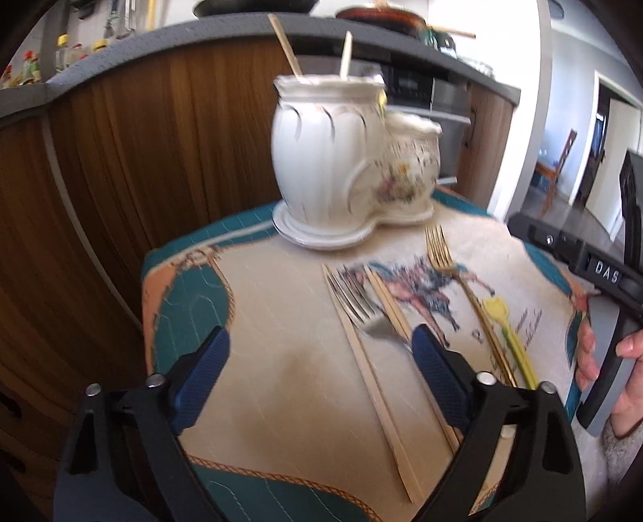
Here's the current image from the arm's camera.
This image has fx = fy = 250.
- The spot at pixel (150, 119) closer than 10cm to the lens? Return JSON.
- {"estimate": false}
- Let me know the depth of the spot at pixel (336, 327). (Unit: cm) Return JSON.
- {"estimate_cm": 17.2}
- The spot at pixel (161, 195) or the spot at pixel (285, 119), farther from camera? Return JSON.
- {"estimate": "spot at pixel (161, 195)"}
